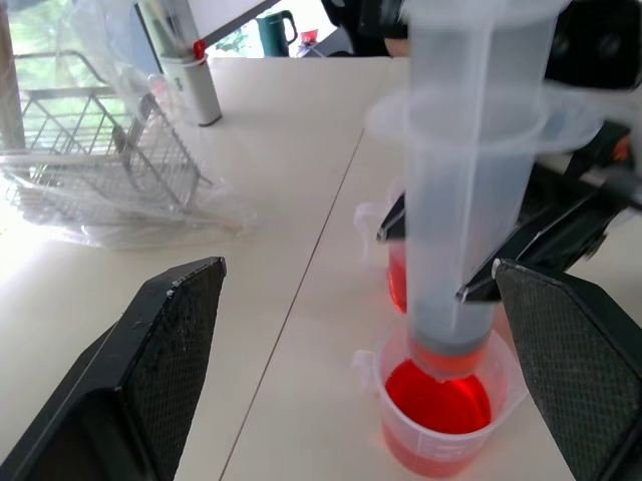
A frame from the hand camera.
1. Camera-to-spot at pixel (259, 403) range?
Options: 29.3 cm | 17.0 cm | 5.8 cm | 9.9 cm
29.3 cm
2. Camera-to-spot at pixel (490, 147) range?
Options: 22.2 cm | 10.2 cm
10.2 cm
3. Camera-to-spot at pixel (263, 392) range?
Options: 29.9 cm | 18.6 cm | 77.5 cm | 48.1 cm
29.9 cm
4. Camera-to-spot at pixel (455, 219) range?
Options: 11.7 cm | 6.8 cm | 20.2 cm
11.7 cm
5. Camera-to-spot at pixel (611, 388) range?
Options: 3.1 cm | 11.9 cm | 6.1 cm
6.1 cm
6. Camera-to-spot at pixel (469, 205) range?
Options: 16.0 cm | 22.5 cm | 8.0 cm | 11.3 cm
11.3 cm
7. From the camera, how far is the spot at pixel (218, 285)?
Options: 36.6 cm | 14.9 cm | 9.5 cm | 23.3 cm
9.5 cm
